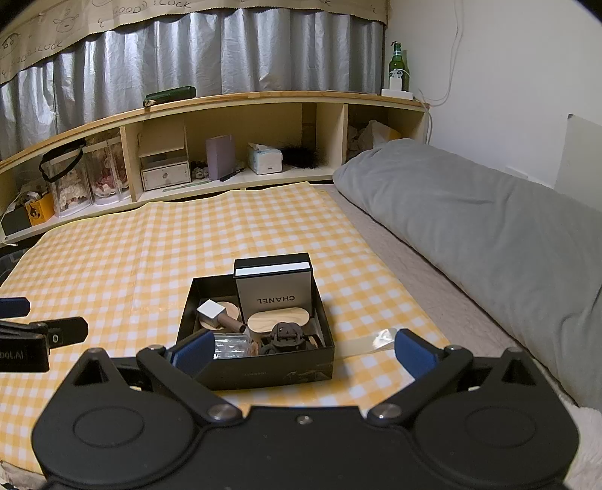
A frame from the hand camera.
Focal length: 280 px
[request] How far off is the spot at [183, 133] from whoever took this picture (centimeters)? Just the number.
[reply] 81.5
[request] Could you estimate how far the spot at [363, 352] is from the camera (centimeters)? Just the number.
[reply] 38.6
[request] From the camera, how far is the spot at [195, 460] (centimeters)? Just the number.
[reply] 3.9
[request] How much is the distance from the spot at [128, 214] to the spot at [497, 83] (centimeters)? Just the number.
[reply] 120.0
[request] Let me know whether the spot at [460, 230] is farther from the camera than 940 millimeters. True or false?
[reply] False
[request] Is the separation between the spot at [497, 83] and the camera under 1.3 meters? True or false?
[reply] True
